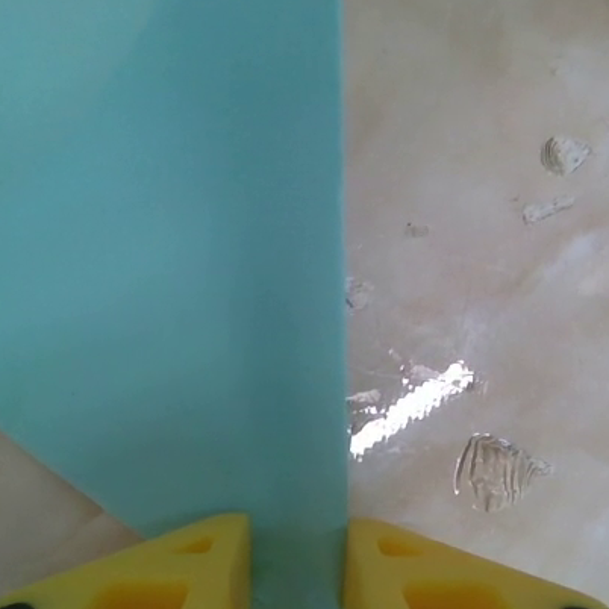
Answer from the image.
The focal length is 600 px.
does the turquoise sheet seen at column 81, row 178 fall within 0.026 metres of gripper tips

nope

